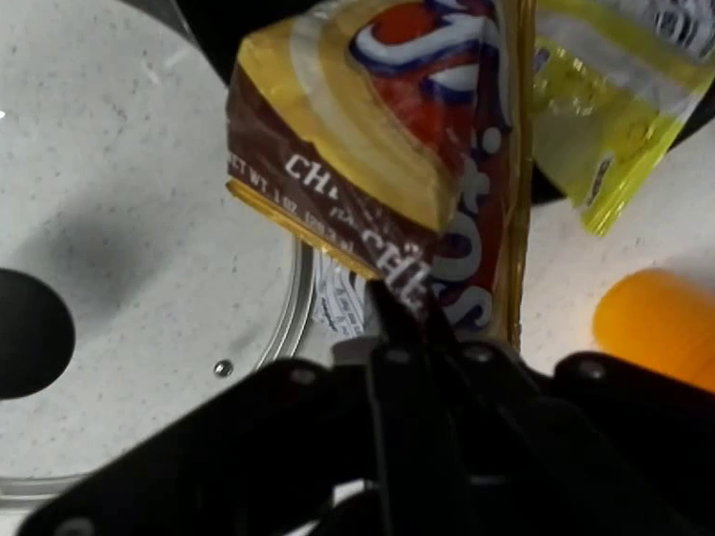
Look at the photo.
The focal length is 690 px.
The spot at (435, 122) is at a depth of 150 mm.
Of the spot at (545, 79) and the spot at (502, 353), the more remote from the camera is the spot at (545, 79).
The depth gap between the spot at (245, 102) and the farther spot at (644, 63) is 97 mm.
